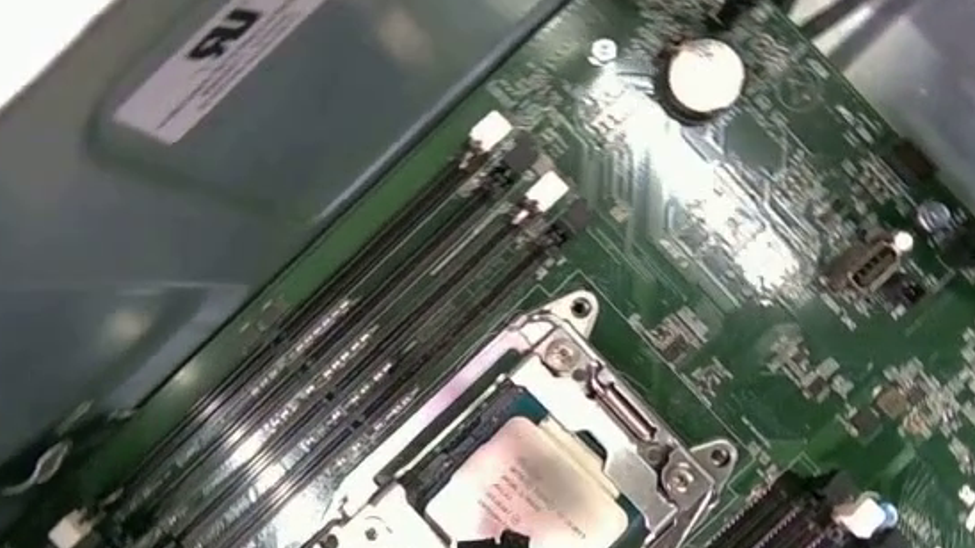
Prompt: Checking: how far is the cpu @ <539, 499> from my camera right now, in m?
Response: That's 0.185 m.

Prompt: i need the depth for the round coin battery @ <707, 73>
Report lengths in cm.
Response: Estimated at 18.6 cm.

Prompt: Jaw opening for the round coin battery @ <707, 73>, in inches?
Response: roughly 0.8 in

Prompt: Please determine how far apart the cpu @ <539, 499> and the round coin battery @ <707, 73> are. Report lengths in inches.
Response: approx 4.7 in

